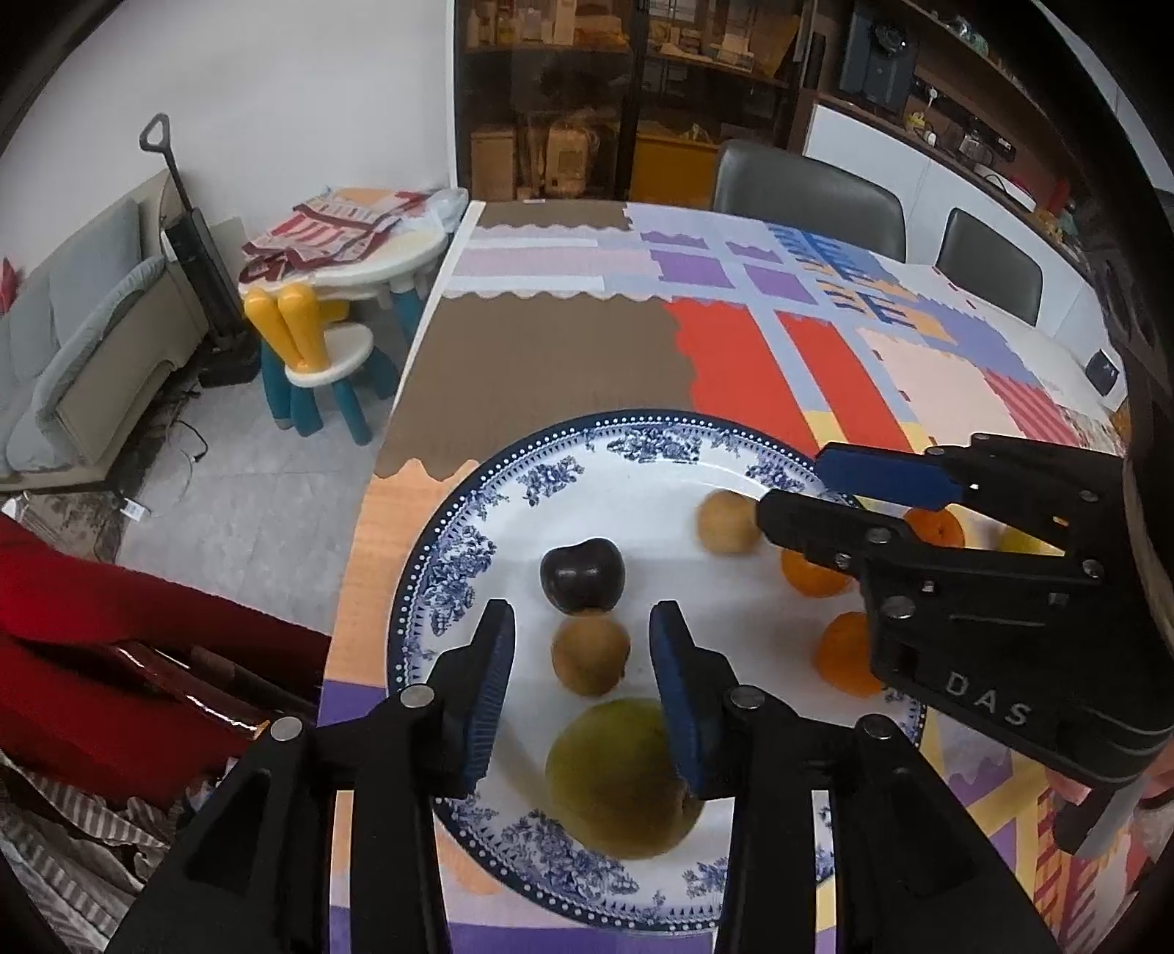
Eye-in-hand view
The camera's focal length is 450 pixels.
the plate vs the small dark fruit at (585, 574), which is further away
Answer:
The plate.
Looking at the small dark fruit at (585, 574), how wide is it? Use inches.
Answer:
Roughly 1.1 inches.
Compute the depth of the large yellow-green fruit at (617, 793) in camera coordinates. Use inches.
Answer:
Roughly 3.6 inches.
